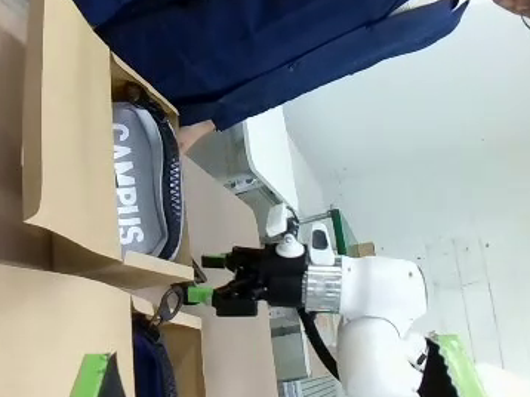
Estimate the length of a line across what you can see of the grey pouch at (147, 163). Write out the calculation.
Actual size ≈ 17.9 cm
Edge pixels: (144, 101), (152, 253)
Size in pixels = sqrt((152 - 144)^2 + (253 - 101)^2) = 152 px
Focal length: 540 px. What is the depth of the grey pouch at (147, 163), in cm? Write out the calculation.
Depth = focal length * actual size / size in pixels = 540 * 17.9 / 152 = 63.6 cm
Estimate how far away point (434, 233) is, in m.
3.677
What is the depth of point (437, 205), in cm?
374.1
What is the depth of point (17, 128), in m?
0.516
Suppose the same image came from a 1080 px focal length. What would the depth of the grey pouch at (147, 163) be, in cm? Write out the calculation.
Depth = focal length * actual size / size in pixels = 1080 * 17.9 / 152 = 127.2 cm
